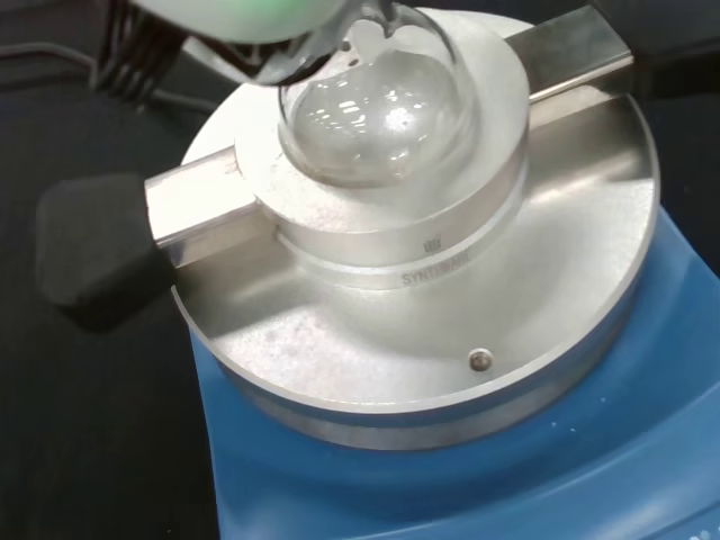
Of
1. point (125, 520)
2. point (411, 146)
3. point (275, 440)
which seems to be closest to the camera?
point (411, 146)

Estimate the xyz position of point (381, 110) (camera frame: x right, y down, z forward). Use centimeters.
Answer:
(0.5, -4.0, 17.0)

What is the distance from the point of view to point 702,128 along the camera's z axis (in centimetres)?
30.0

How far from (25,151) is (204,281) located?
22.9 centimetres

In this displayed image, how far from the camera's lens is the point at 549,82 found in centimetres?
18.1

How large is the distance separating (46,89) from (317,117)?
0.931 feet

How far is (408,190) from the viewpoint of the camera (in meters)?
0.170

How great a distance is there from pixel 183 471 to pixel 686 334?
0.596 ft

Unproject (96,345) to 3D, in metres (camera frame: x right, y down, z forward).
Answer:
(-0.115, 0.032, 0.298)

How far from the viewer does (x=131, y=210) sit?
0.189 metres

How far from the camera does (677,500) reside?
0.567 ft

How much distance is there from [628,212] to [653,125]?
0.483 ft

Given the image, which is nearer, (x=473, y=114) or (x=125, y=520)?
(x=473, y=114)

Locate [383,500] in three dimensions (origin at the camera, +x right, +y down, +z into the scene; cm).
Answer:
(0.5, 6.2, 18.6)

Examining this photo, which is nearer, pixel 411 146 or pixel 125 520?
pixel 411 146

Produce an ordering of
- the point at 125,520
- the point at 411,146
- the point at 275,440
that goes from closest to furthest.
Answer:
the point at 411,146
the point at 275,440
the point at 125,520

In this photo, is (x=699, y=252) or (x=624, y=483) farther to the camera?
(x=699, y=252)

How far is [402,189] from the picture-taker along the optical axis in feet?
0.559

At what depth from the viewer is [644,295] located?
20.3 centimetres

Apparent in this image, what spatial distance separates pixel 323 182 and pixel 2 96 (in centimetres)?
30.5

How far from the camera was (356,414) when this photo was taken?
0.170m

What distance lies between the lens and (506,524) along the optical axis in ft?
0.577

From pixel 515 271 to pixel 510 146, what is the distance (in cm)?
3.2
